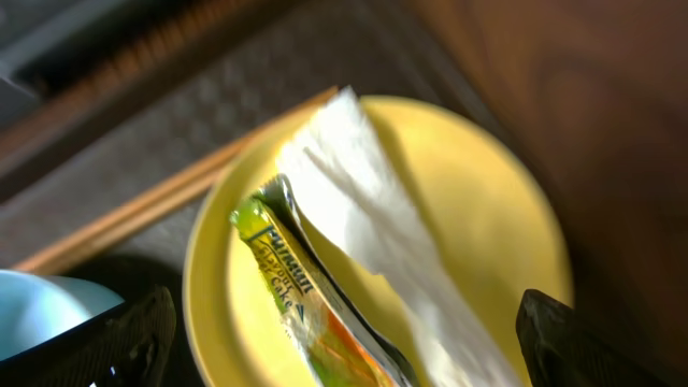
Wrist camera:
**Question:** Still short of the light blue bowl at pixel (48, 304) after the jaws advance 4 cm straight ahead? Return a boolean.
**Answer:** True

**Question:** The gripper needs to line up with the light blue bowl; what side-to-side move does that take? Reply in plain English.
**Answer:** Should be 16 cm to the left.

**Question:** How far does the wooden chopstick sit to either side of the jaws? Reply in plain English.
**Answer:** Roughly 8 cm to the left for the wooden chopstick.

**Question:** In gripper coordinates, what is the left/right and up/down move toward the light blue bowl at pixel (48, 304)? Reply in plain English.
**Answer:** The in-plane displacement from the gripper axis to the light blue bowl at pixel (48, 304) amounts to 16 cm to the left and 6 cm down.

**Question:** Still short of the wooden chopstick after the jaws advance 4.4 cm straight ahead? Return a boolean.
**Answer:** True

